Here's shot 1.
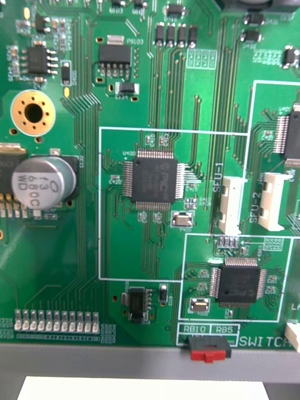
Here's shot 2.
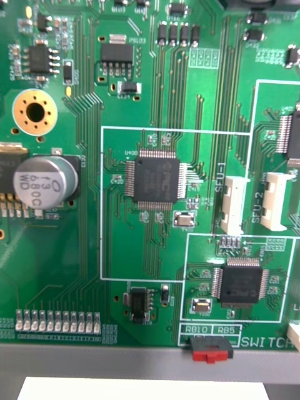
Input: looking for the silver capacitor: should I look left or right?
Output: Left
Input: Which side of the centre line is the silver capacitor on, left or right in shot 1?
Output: Left
